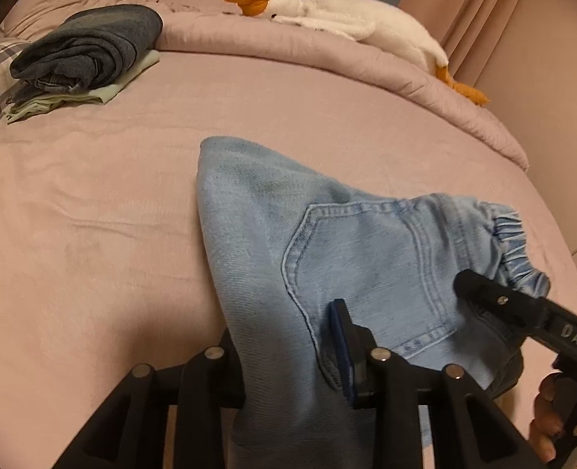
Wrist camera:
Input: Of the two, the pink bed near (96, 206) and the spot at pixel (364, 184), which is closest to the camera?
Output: the pink bed near (96, 206)
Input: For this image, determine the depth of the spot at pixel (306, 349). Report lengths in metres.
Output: roughly 0.10 metres
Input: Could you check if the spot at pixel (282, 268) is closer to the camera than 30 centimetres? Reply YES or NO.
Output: YES
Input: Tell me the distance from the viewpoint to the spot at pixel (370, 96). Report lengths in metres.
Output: roughly 0.41 metres
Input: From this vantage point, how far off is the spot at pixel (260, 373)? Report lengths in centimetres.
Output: roughly 8 centimetres
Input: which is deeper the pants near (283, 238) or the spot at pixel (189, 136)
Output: the spot at pixel (189, 136)
